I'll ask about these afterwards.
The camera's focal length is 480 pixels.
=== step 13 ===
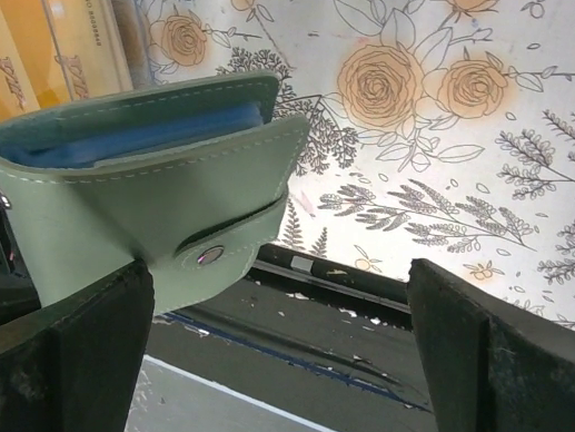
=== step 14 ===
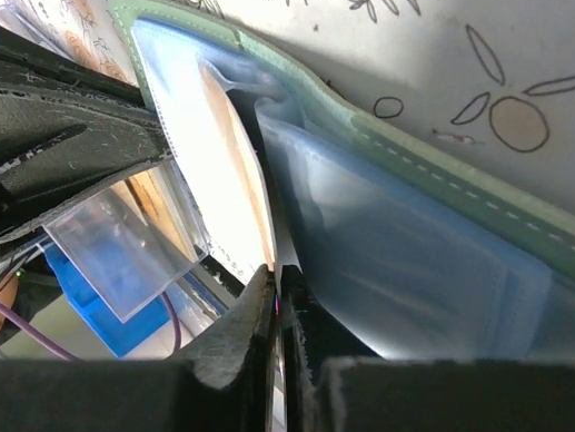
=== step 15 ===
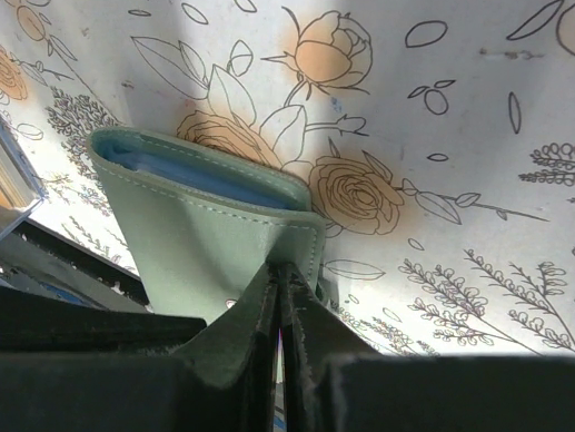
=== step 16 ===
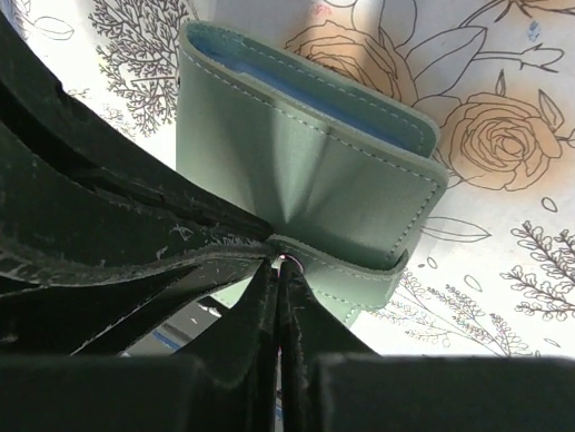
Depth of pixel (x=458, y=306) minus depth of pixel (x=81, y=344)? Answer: approximately 4.7 centimetres
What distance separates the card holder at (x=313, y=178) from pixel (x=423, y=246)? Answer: approximately 4.4 centimetres
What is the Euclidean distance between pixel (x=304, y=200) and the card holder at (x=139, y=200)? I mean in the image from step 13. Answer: approximately 16.1 centimetres
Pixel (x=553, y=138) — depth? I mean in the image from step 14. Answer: approximately 6.7 centimetres
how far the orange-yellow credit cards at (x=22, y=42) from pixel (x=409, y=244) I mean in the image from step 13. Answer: approximately 24.7 centimetres
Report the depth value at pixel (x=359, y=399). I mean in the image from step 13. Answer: approximately 33.4 centimetres
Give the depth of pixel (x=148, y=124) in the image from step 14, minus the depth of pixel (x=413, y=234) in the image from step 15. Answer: 3.8 centimetres
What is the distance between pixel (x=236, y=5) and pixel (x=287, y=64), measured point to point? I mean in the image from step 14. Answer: approximately 2.0 centimetres
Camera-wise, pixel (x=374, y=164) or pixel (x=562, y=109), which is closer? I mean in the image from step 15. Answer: pixel (x=562, y=109)
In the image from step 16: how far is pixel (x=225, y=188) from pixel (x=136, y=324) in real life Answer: approximately 4.7 centimetres
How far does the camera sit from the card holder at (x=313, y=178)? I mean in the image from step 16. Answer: approximately 12.7 centimetres
